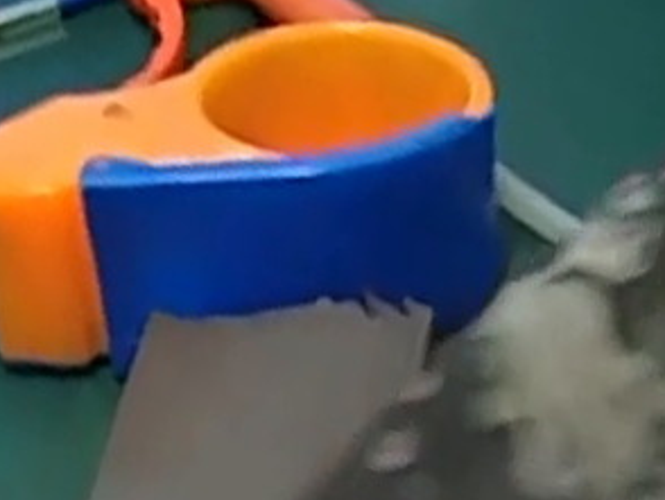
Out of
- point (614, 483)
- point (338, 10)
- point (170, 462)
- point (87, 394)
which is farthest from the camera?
point (338, 10)

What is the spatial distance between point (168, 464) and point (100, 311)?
2.36 inches

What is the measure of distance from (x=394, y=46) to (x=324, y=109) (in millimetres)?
25

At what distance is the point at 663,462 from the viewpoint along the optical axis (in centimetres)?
23.4

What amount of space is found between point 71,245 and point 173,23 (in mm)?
140

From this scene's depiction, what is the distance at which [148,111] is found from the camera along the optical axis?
0.415m

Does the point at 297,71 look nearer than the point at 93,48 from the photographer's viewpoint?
Yes

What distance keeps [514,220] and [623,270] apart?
19.7cm

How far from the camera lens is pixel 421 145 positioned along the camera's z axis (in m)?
0.394

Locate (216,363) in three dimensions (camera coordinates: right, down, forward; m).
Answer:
(-0.028, 0.027, 0.387)

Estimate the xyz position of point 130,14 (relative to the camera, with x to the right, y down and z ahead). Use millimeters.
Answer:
(-70, -82, 564)

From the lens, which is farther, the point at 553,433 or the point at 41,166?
the point at 41,166

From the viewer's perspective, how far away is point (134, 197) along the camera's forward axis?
0.390 metres

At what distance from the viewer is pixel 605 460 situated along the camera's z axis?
0.233 m

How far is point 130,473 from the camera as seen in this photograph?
364mm

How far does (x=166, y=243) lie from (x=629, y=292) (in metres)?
0.176

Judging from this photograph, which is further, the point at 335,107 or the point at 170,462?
the point at 335,107

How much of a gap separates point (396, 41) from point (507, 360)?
0.206 m

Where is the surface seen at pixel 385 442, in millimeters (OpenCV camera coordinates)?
(8, 30, 256)

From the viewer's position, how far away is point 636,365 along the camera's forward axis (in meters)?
0.239

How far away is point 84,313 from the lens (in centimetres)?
41.2

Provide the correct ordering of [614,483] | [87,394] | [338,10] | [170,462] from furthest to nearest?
[338,10], [87,394], [170,462], [614,483]

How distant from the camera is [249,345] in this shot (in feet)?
1.280
